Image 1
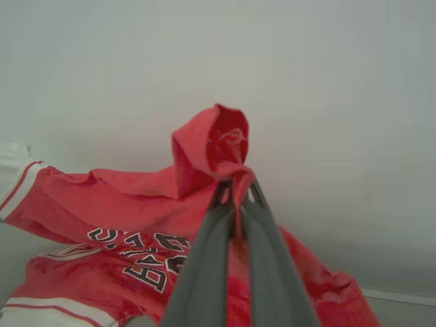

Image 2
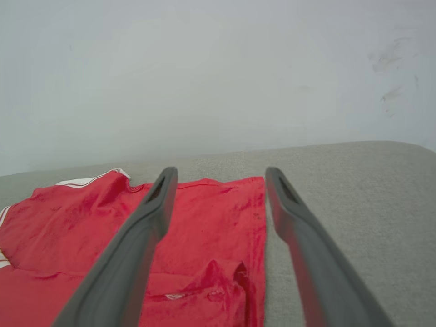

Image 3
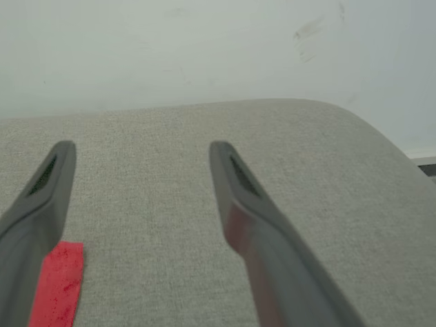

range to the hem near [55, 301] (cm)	20.2
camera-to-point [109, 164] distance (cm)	30.9
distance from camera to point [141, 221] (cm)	26.1
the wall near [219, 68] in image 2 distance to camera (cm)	52.5
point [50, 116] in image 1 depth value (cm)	35.5
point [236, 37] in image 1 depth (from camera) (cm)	20.3
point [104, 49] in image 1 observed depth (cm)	25.1
